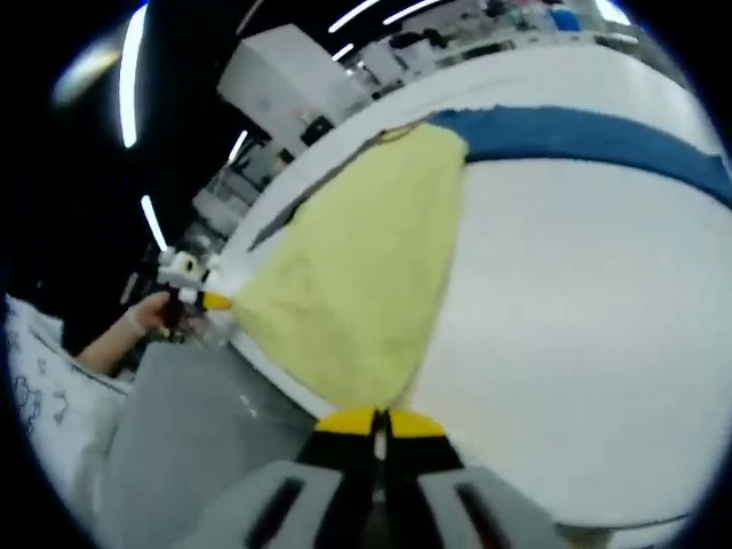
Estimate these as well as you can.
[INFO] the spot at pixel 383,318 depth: 0.158 m
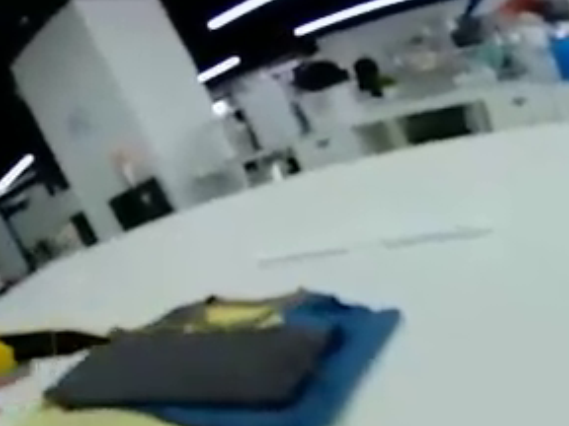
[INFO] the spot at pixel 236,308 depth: 0.429 m
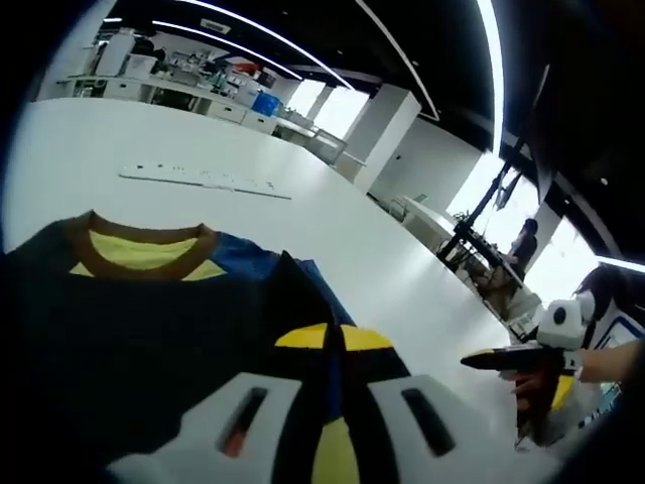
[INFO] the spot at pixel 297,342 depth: 0.091 m
